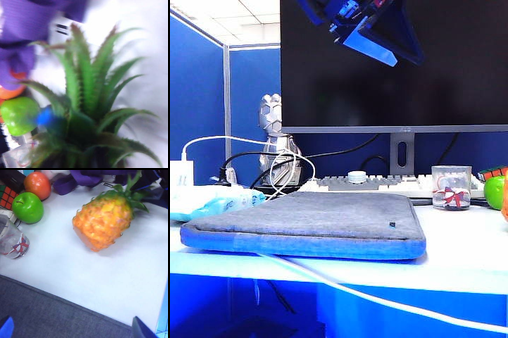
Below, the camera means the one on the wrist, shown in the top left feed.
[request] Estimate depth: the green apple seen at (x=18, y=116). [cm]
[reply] About 31 centimetres.
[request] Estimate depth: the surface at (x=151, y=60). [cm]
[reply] About 10 centimetres.
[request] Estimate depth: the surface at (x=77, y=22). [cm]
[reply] About 15 centimetres.
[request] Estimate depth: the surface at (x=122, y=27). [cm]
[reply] About 11 centimetres.
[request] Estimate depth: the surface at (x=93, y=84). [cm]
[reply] About 9 centimetres.
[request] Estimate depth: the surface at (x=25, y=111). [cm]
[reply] About 32 centimetres.
